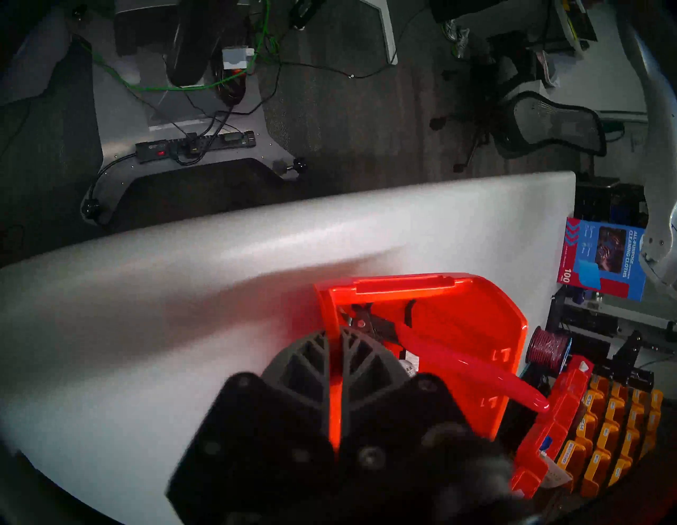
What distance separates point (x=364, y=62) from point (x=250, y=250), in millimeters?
Approximately 1431 mm.
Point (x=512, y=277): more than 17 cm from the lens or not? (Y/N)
Y
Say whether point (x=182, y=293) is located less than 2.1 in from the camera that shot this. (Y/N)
N
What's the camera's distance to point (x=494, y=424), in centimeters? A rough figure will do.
The camera is 15 cm from point (x=494, y=424).
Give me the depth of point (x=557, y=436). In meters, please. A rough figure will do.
Depth: 0.39 m.
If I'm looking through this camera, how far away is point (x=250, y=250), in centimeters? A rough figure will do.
The depth is 14 cm.
